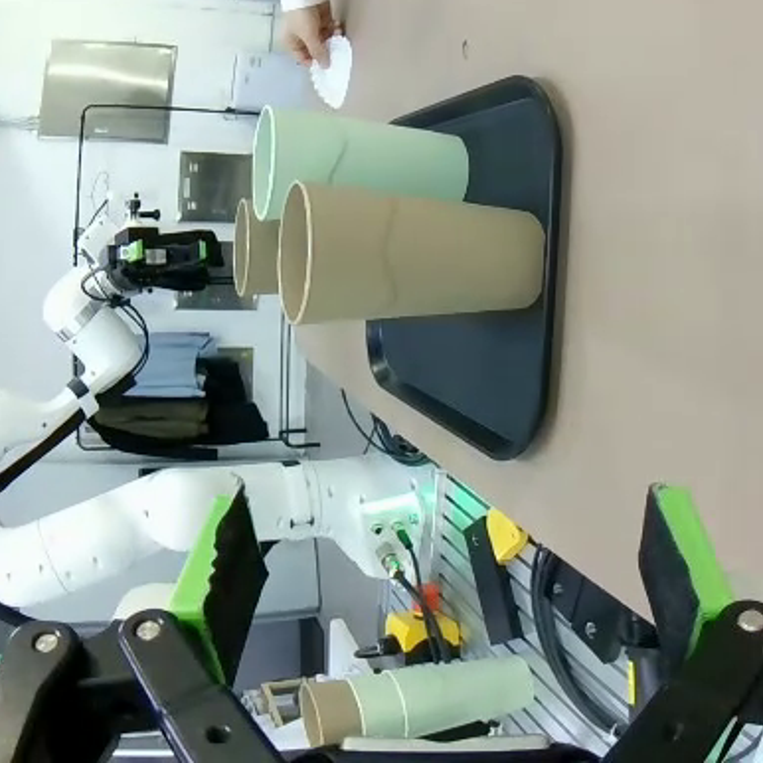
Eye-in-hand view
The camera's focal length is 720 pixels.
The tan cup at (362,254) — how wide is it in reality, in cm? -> ~6.9 cm
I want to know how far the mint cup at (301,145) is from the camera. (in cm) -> ~48.7 cm
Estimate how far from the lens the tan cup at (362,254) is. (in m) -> ~0.391 m
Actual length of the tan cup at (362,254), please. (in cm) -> ~16.8 cm
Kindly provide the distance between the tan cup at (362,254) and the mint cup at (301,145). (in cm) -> ~13.9 cm
